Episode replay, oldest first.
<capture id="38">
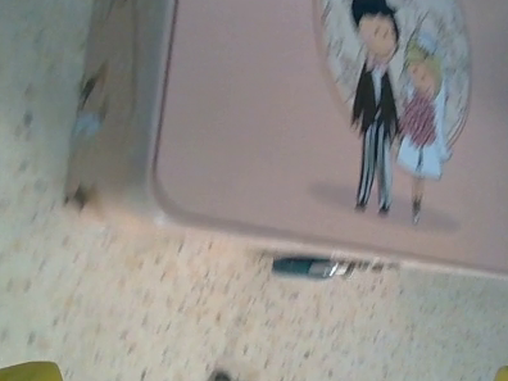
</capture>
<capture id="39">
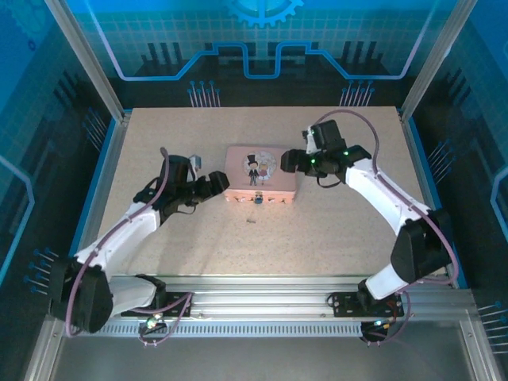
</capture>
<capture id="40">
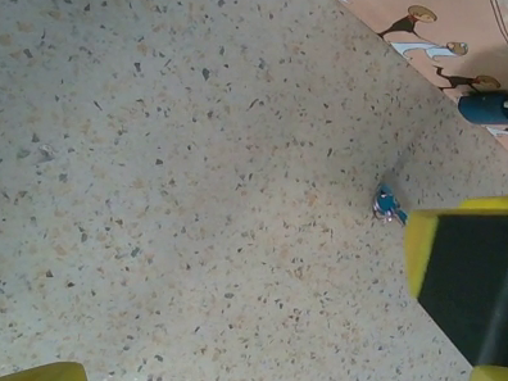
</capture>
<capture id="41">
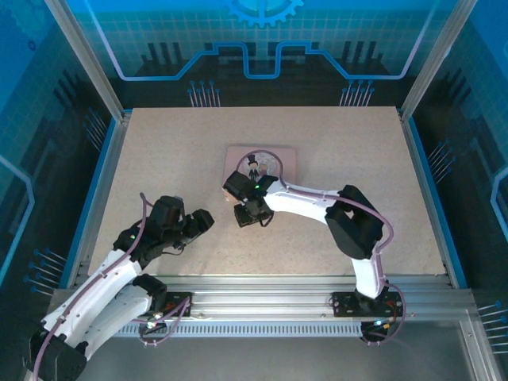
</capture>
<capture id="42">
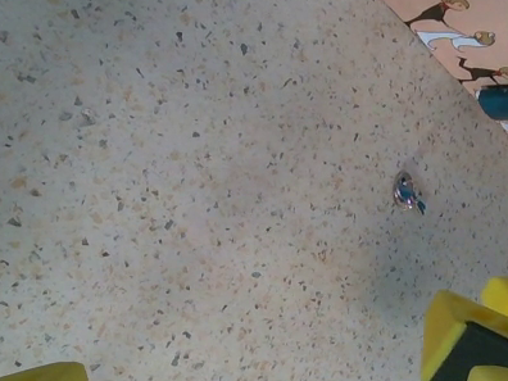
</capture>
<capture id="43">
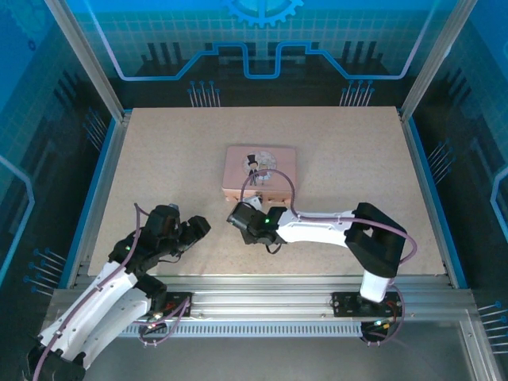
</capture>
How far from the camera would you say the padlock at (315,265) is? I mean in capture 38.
Close to 9.6 inches.

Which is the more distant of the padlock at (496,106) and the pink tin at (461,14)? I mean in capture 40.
The padlock is deeper.

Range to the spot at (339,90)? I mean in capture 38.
Somewhere near 7.9 inches.

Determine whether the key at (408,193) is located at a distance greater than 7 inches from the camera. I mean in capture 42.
Yes

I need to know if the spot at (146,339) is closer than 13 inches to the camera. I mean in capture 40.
Yes

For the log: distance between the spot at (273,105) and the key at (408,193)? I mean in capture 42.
I'd say 3.8 inches.

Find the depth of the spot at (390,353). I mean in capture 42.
Roughly 10.7 inches.

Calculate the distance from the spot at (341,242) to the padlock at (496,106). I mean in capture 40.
About 4.1 inches, straight-line.

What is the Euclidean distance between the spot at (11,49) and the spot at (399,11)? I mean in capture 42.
Just about 6.9 inches.

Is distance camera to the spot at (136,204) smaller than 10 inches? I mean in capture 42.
Yes

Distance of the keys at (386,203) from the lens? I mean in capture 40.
Maybe 10.2 inches.

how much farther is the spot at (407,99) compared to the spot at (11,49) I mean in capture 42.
Depth difference is 4.2 inches.

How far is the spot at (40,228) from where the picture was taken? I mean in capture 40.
About 6.7 inches from the camera.

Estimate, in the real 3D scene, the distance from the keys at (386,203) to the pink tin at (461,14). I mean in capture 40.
3.8 inches

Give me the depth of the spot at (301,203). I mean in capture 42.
That's 8.8 inches.

